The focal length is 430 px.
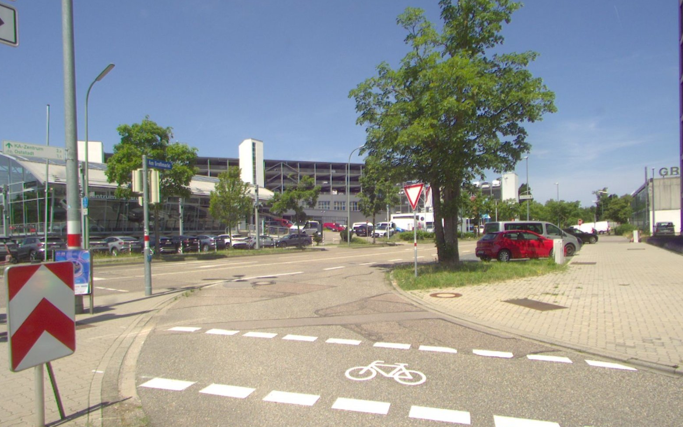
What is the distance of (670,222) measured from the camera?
5855cm

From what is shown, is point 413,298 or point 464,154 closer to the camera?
point 413,298

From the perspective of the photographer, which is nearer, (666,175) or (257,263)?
(257,263)

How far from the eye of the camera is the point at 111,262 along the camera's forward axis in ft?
72.9

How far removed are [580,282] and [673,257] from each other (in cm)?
1122

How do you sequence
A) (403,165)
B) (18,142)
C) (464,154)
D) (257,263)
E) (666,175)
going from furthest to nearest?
1. (666,175)
2. (257,263)
3. (403,165)
4. (464,154)
5. (18,142)

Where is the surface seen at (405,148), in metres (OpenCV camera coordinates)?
(2.78, -2.71, 19.14)

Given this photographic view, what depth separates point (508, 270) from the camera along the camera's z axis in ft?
47.1

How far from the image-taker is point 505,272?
14.0 m

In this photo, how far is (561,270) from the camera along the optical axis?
15.4 meters

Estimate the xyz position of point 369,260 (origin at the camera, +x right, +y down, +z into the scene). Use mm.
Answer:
(1542, 2574, 24142)

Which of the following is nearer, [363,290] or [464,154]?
[363,290]

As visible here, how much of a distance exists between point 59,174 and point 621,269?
4487cm

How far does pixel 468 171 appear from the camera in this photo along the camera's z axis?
1526 cm

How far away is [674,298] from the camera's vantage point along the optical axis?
9.28 meters

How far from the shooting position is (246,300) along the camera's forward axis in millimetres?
10026

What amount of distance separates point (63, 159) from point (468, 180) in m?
12.0

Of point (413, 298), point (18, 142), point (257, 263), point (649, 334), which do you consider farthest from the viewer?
point (257, 263)

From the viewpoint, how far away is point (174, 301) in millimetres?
9919

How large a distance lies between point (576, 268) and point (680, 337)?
10.6m

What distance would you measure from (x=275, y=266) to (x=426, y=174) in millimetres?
8242

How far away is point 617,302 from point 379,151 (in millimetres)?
9588

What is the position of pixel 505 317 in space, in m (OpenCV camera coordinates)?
(3.05, 1.86, 8.03)
